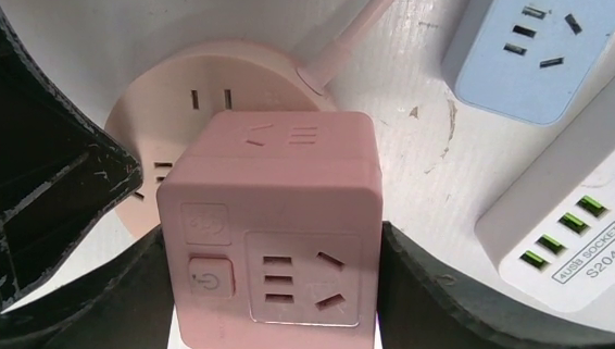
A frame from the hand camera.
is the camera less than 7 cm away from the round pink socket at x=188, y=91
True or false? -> False
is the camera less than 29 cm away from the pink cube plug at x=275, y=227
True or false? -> True
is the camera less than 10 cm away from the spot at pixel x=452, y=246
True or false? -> False
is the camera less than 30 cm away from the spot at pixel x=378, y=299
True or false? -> True
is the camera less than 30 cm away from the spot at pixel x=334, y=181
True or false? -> True
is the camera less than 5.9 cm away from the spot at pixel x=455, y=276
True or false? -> False
